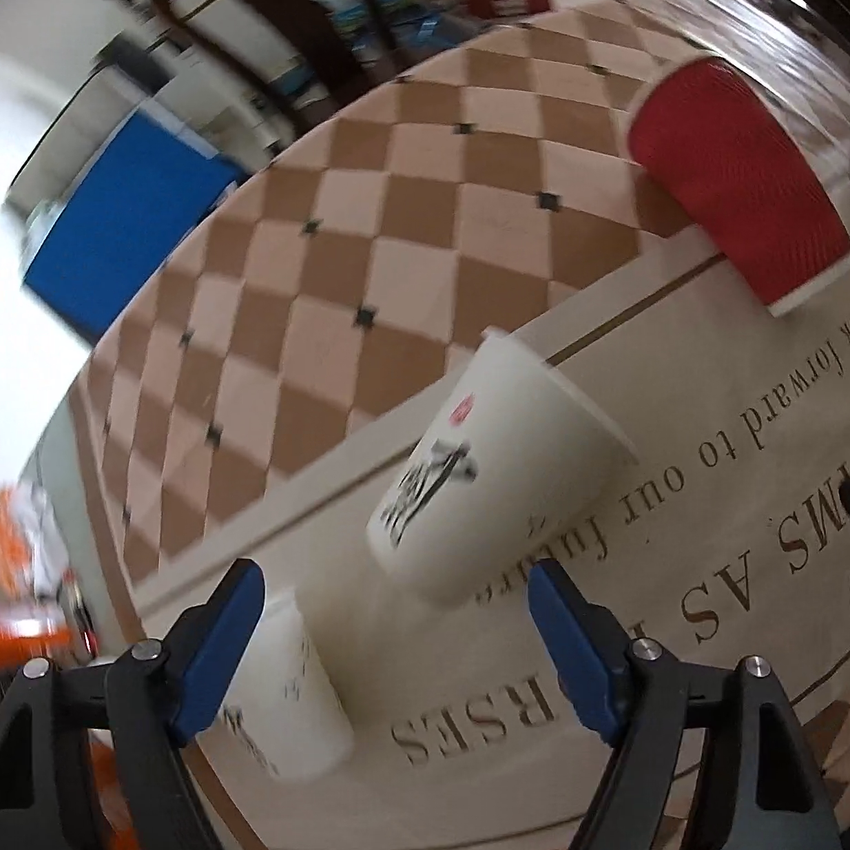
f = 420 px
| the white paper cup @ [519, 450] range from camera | 12.2 centimetres |
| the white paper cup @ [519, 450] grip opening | 5.5 centimetres |
